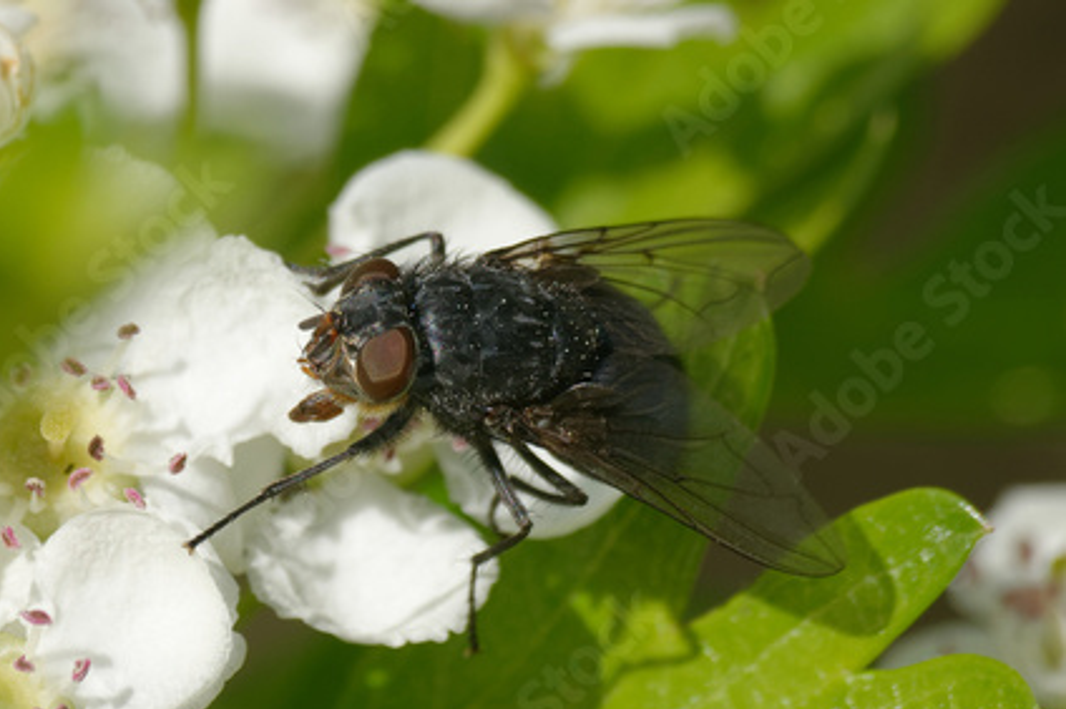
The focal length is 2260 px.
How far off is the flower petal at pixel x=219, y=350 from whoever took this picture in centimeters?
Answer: 4.5 centimeters
